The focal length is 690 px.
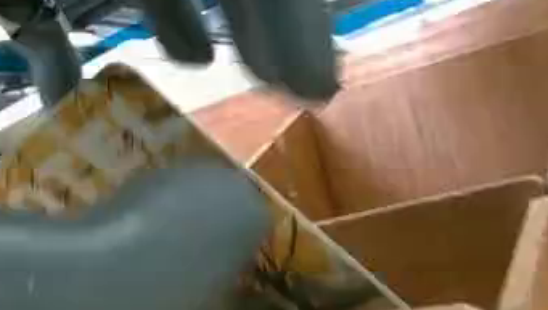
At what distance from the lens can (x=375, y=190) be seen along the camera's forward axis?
0.253 metres

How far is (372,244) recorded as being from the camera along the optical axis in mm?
149

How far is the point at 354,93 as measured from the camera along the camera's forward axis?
9.95 inches

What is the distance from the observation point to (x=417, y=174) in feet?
0.804

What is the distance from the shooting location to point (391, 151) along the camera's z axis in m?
0.248

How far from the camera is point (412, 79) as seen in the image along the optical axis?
24.3 centimetres

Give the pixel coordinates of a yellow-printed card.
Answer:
[100,155]

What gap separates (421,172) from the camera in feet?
0.801

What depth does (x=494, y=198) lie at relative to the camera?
136 mm
